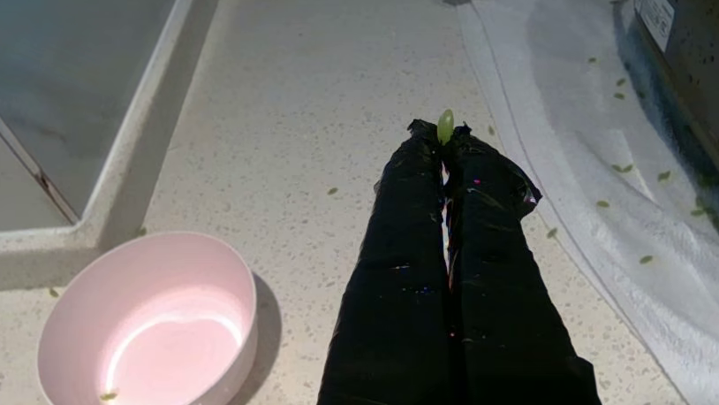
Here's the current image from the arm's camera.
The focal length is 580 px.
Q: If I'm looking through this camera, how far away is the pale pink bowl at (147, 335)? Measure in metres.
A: 0.355 metres
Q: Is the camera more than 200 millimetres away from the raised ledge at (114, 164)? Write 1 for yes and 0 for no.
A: 1
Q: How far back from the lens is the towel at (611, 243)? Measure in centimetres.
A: 35.2 centimetres
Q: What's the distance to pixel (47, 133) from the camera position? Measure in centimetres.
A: 34.5 centimetres
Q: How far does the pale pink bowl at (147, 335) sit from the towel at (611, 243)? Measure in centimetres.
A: 29.4 centimetres
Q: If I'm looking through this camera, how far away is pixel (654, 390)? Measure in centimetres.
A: 29.3 centimetres
